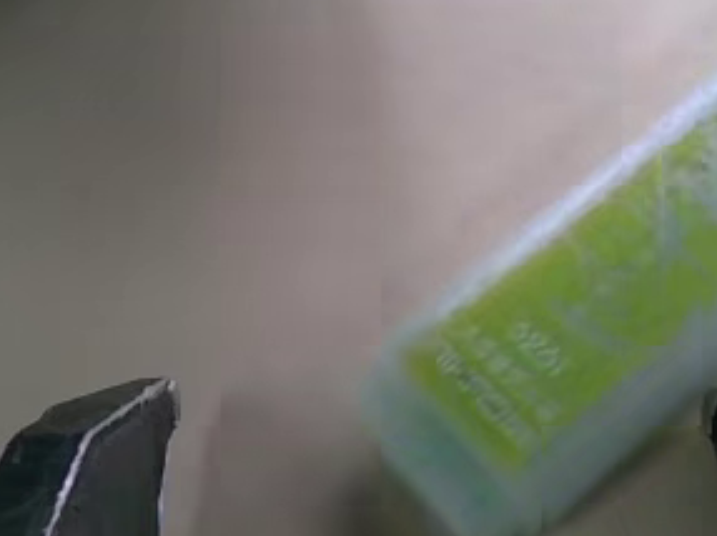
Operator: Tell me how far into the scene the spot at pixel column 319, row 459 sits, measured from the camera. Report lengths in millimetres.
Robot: 108 mm
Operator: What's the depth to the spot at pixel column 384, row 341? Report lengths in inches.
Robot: 4.5 in
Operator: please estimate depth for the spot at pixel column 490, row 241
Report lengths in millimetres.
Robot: 119 mm
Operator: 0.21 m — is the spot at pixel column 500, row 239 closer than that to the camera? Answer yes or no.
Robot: yes
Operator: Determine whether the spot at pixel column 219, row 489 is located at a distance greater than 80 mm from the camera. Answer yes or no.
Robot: yes
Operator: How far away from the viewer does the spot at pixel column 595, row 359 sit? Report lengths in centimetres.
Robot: 9.5 cm
